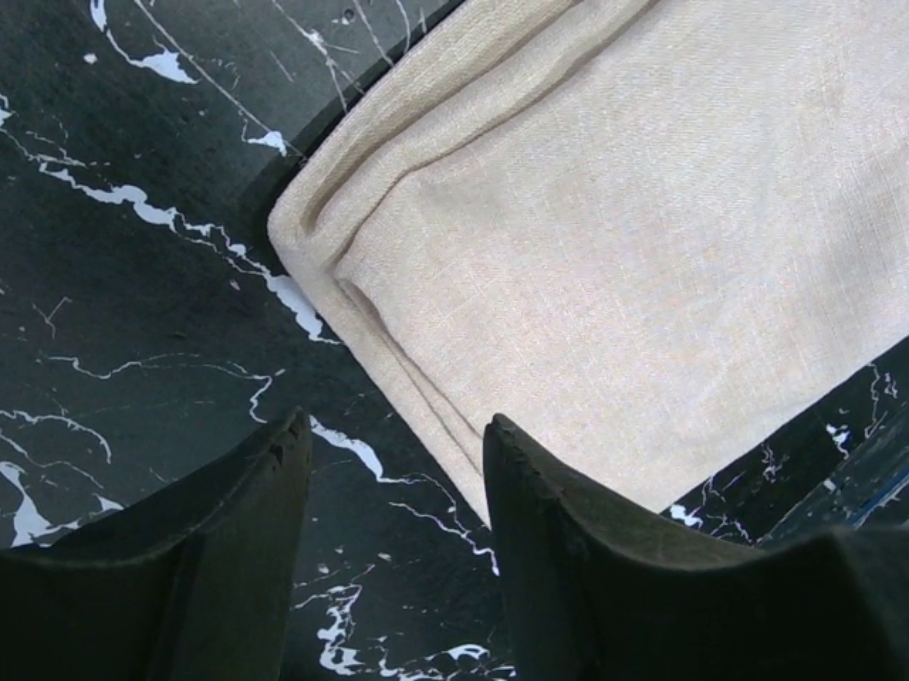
**Question:** how far is the beige-tan cloth napkin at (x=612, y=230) off the gripper centerline, left or right, in inches? Number only. Positive means left.
**Answer:** -3.2

**Question:** How far does the hand need to go straight ahead to be even with the beige-tan cloth napkin, in inches? Number only.
**Answer:** 3.9

